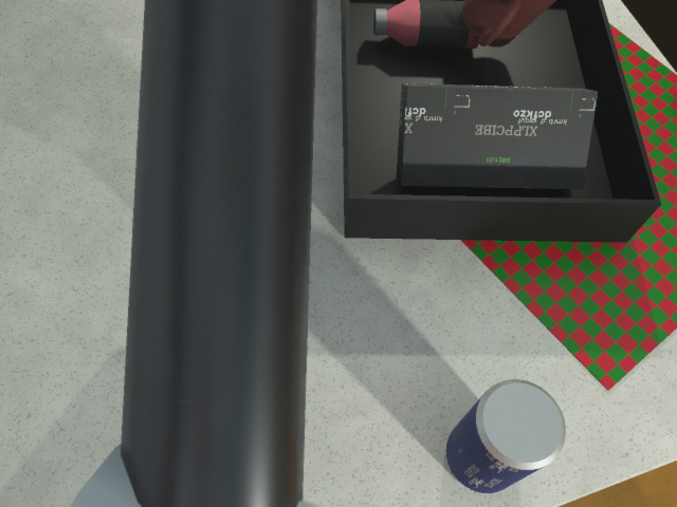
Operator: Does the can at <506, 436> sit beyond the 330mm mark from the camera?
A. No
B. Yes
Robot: B
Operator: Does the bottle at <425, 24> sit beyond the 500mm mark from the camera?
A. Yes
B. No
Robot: A
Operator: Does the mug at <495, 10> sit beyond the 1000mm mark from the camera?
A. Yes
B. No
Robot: B
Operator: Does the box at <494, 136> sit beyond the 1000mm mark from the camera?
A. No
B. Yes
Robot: A
